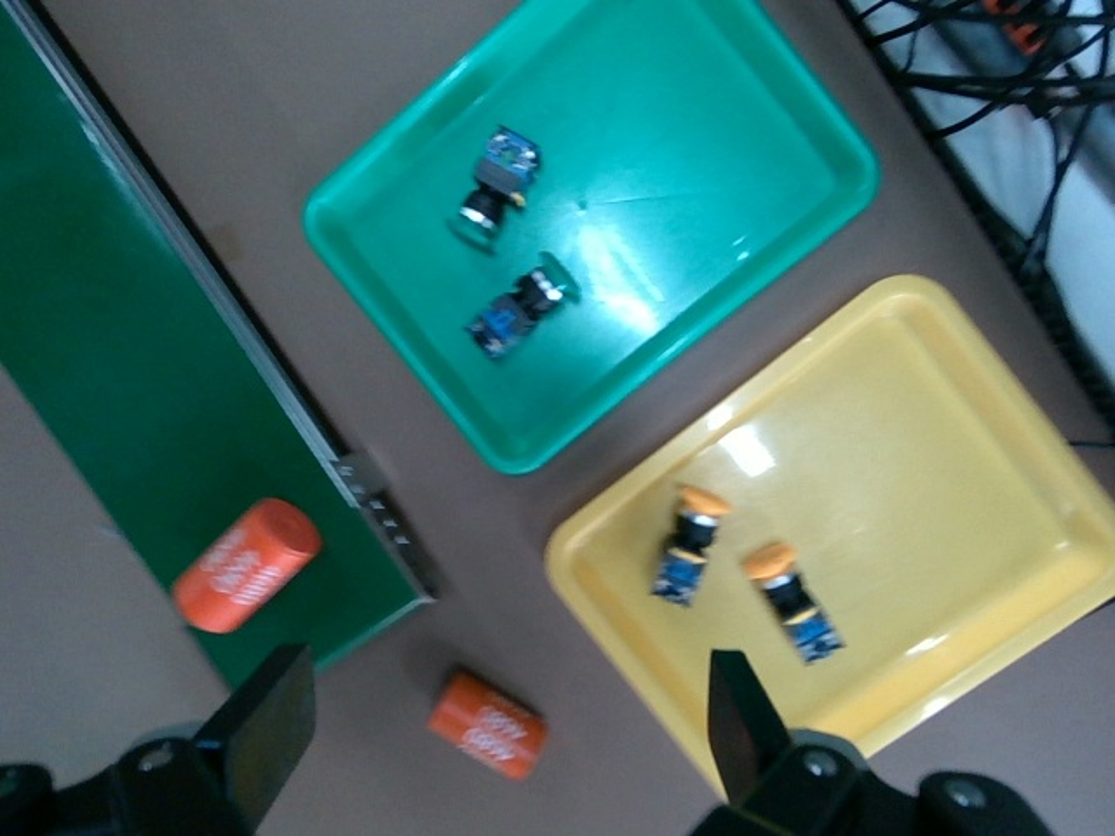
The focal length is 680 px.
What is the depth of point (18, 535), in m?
0.541
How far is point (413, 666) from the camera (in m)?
0.522
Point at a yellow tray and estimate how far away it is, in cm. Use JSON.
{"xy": [889, 451], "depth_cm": 47.8}
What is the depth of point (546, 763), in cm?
52.0
